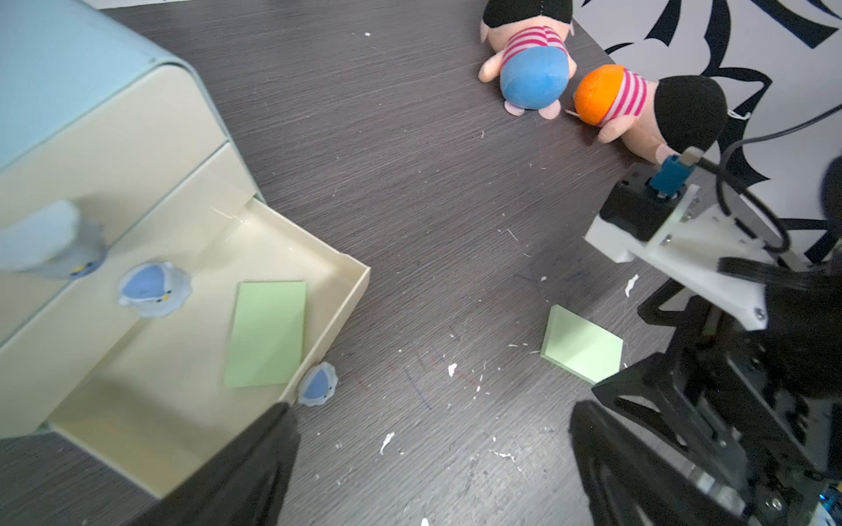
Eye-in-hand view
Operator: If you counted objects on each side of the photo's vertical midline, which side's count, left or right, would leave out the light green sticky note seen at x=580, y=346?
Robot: Left
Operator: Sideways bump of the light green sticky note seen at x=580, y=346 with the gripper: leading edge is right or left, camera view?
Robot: Right
